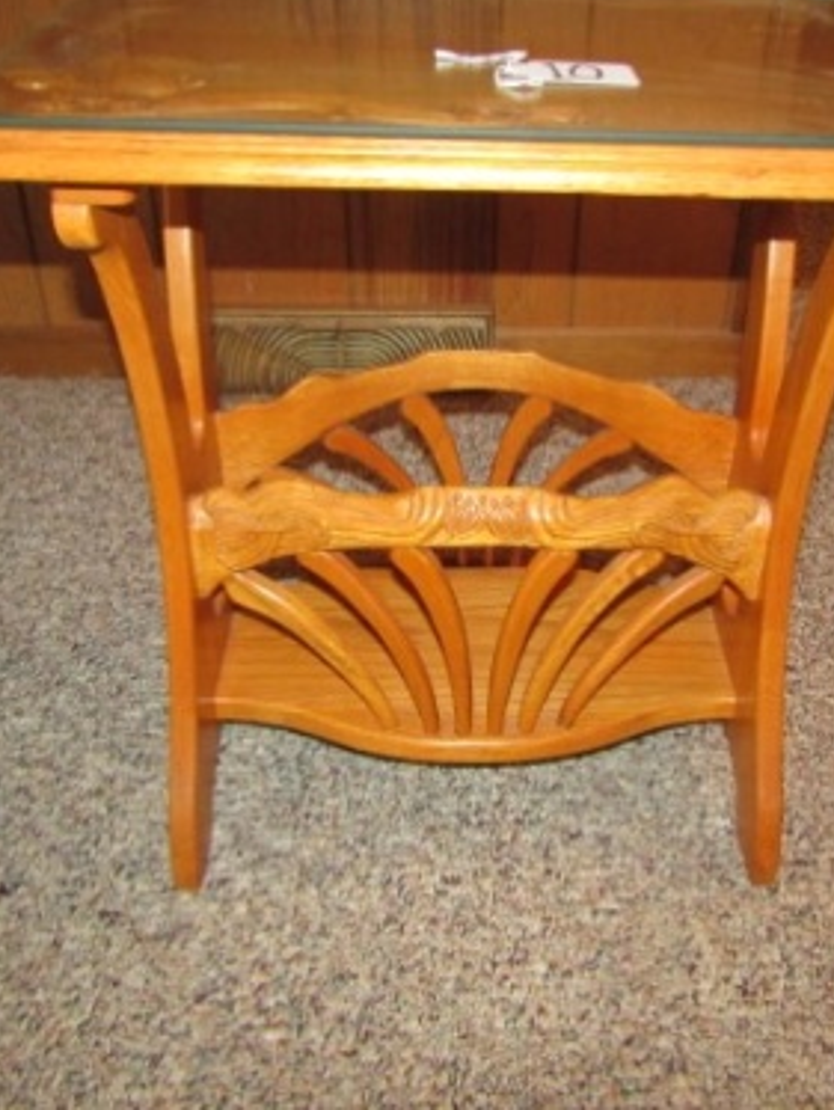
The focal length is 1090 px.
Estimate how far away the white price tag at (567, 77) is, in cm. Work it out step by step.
Endpoints: (493, 74), (639, 75)
True size ≈ 9.2 cm
Size in pixels = √((639 - 493)² + (75 - 74)²) = 146 px
Distance from the camera = focal length × true size / size in pixels = 1090 × 9.2 / 146 = 68.7 cm
